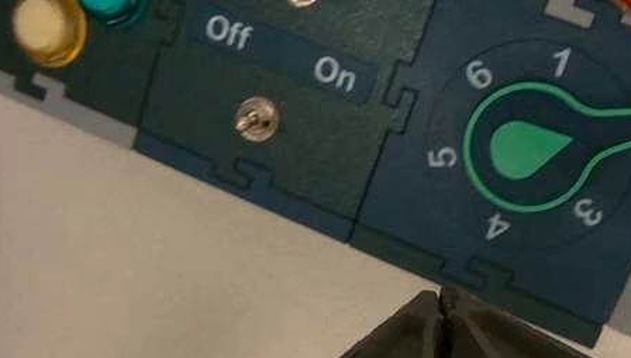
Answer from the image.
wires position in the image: no wires in this image
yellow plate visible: NO
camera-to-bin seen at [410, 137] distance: not in the image
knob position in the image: [533, 151]
